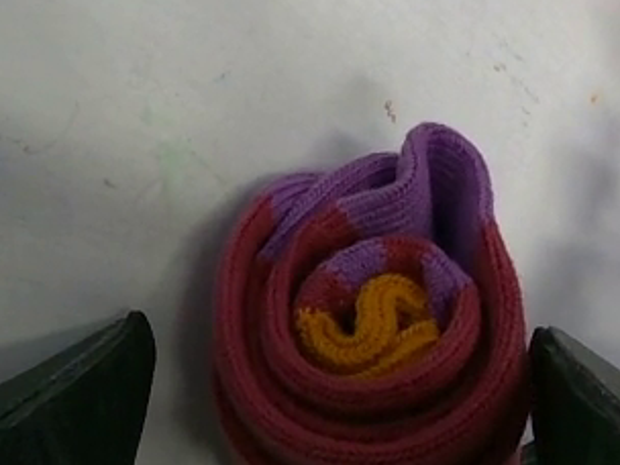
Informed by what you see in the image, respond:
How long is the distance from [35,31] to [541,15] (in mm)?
157

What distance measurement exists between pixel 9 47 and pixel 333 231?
0.06 metres

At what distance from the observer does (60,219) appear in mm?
141

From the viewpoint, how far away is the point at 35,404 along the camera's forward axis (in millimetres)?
103

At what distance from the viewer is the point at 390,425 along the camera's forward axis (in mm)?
136

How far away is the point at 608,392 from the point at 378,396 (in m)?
0.04

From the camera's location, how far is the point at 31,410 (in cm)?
10.2

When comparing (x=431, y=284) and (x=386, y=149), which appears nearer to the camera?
(x=431, y=284)

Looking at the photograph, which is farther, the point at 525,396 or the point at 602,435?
the point at 525,396

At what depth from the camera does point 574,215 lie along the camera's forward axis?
0.27 meters

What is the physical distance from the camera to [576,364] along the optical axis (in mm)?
118

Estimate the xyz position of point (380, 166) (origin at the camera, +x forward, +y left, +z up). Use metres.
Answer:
(0.159, -0.014, 0.013)

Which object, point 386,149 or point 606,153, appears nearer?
point 386,149

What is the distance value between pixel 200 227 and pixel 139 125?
0.03 m

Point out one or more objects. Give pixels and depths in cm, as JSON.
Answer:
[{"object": "sock", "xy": [368, 425], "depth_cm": 13.7}]

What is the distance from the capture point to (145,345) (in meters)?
0.15

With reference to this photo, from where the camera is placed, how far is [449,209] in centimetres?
15.1

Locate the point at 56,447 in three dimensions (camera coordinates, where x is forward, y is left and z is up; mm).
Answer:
(108, 34, -29)
